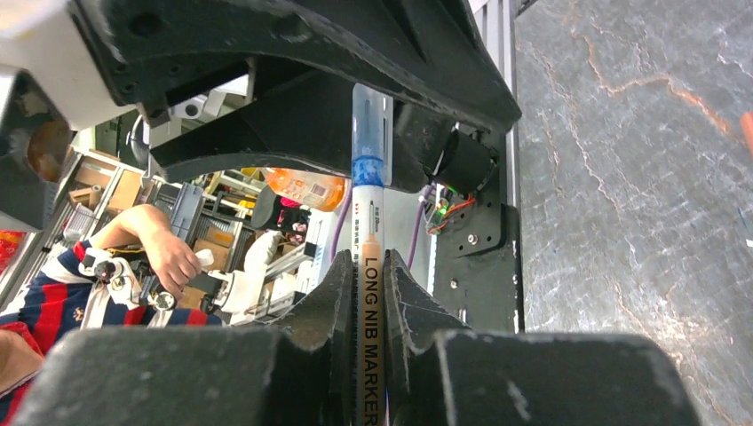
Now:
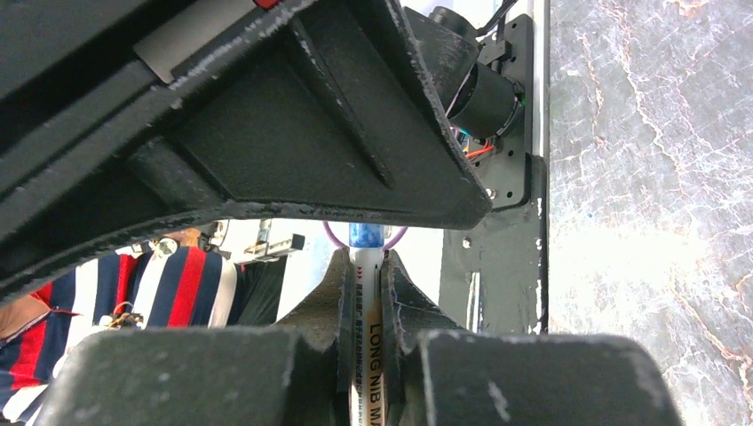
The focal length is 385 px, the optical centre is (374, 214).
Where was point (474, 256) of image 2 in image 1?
[461, 295]
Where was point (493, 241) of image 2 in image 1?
[476, 281]
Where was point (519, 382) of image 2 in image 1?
on the gripper
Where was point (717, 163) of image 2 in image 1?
[644, 202]
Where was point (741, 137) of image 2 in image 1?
[658, 181]
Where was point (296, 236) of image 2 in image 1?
[297, 293]
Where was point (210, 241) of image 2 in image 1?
[213, 302]
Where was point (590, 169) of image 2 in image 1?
[552, 213]
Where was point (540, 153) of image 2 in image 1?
[513, 203]
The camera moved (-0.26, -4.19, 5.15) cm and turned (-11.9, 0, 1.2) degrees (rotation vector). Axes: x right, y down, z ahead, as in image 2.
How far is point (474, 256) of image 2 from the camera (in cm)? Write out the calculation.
In image 1: (461, 295)
Lens distortion: small
With the camera's turn undone = (461, 295) rotated by (11.9, 0, -1.2) degrees = (460, 212)
Shift in y = 212 - 256 = -44 px
Pixels from centre = 212 - 214 = -2 px
Depth = (focal length × move down - pixels from centre × move ahead) / shift = (385 × (-4.19) - (-2) × 5.15) / (-44) = (-1613.15 - (-10.3)) / (-44) = -1602.85 / (-44) = 36.4 cm
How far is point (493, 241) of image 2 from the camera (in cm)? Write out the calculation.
In image 1: (476, 281)
Lens distortion: small
With the camera's turn undone = (476, 281) rotated by (11.9, 0, -1.2) degrees = (475, 198)
Shift in y = 198 - 241 = -43 px
Pixels from centre = 198 - 214 = -16 px
Depth = (focal length × move down - pixels from centre × move ahead) / shift = (385 × (-4.19) - (-16) × 5.15) / (-43) = (-1613.15 - (-82.4)) / (-43) = -1530.75 / (-43) = 35.6 cm
